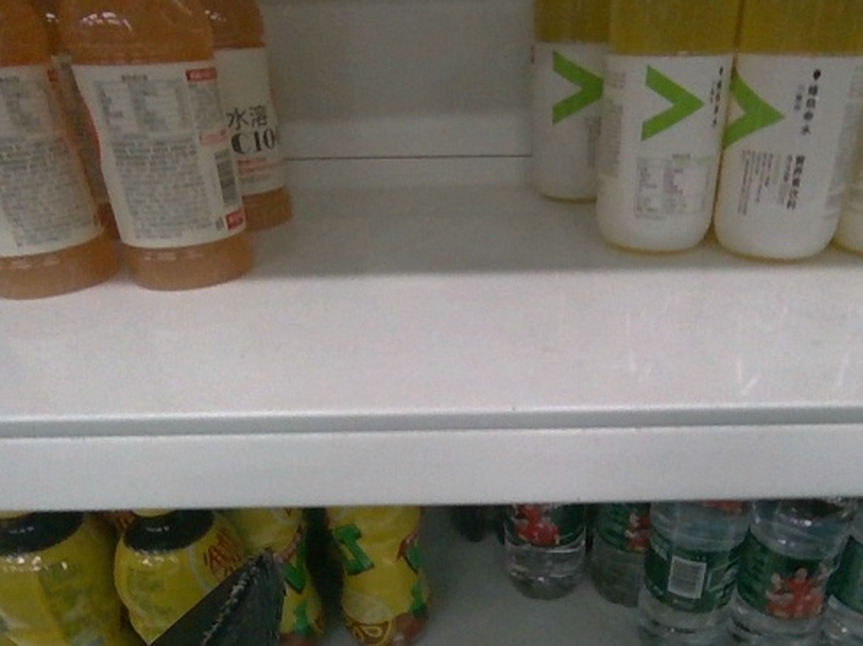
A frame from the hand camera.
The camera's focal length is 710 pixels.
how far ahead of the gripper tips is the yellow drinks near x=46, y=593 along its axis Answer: Still 212 millimetres.
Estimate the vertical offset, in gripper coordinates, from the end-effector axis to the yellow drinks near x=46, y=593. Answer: Go 203 millimetres down.
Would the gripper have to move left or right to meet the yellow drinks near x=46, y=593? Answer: Left for the yellow drinks near x=46, y=593.
